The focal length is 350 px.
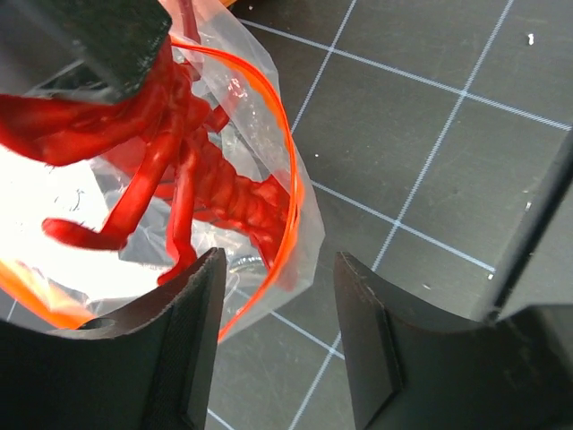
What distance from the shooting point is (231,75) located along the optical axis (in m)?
0.161

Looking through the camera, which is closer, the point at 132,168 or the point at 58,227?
the point at 58,227

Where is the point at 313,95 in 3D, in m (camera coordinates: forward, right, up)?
(0.288, 0.022, 0.100)

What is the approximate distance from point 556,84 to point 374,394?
0.255 metres

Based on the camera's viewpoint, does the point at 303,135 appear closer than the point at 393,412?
No

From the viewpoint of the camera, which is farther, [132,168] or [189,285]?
[132,168]

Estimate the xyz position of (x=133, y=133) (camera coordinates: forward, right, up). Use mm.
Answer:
(113, -50, 27)

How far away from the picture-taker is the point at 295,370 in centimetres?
27.6

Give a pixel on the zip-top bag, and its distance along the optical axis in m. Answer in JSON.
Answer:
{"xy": [246, 98], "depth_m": 0.165}

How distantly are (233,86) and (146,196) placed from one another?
7.1cm

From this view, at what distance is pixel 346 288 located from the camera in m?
0.114

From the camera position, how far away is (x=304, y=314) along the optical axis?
277 millimetres

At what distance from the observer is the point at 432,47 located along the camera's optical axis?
26.0cm

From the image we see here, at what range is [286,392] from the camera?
0.277m

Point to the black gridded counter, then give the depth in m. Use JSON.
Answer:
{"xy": [430, 179], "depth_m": 0.254}

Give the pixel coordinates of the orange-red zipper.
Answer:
(294, 208)

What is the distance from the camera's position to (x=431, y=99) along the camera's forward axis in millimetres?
257

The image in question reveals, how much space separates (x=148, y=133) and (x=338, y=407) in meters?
0.240

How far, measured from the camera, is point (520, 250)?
23.2 centimetres

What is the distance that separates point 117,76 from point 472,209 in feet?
0.795
